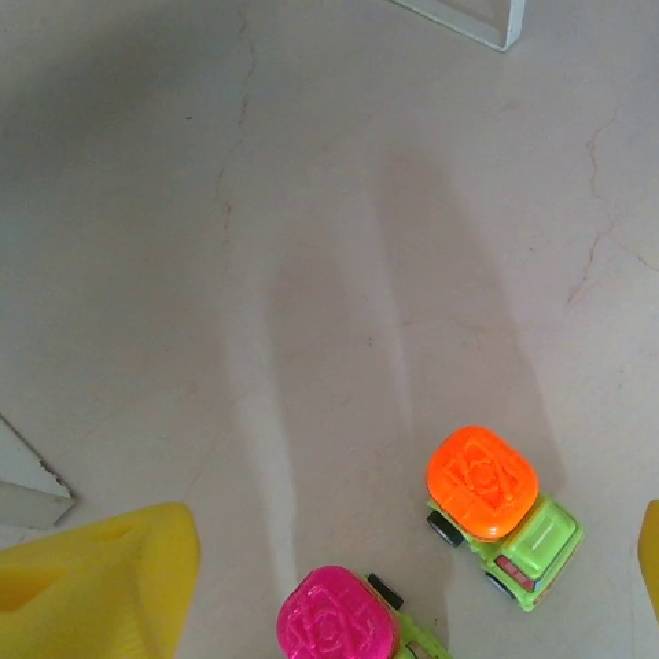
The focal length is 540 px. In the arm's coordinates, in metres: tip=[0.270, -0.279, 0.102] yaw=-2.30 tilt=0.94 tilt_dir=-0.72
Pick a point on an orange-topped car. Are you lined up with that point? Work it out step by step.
Orange-topped car: at (483, 482)
Where the gripper would land if lowered vertically: (423, 569)
Offset right in the picture ≈ 0.017 m
Offset up in the picture ≈ 0.018 m
Picture right, in the arm's axes = (cos(yaw), sin(yaw)) = (cos(-2.30), sin(-2.30)) = (-0.666, -0.746)
Picture up, in the arm's axes = (-sin(yaw), cos(yaw)) = (0.746, -0.666)
Move = offset right × picture right + offset up × picture up = 0.017 × (-0.666, -0.746) + 0.018 × (0.746, -0.666) = (0.002, -0.025) m
Goal = tip + move = (0.270, -0.279) + (0.002, -0.025) = (0.272, -0.304) m
Length of the move = √(0.002² + (-0.025)²) = 0.025 m
Lined up (within 0.02 m)? 0.025 ≥ 0.02, so no
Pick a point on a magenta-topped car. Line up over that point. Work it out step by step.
Magenta-topped car: at (337, 618)
Where the gripper would land if lowered vertically: (423, 569)
Offset right in the picture ≈ -0.021 m
Offset up in the picture ≈ -0.014 m
Picture right, in the arm's axes = (cos(yaw), sin(yaw)) = (cos(-2.30), sin(-2.30)) = (-0.666, -0.746)
Picture up, in the arm's axes = (-sin(yaw), cos(yaw)) = (0.746, -0.666)
Move = offset right × picture right + offset up × picture up = -0.021 × (-0.666, -0.746) + (-0.014) × (0.746, -0.666) = (0.004, 0.025) m
Goal = tip + move = (0.270, -0.279) + (0.004, 0.025) = (0.274, -0.254) m
Length of the move = √(0.004² + 0.025²) = 0.025 m
Already lined up (within 0.02 m)? 0.025 ≥ 0.02, so no
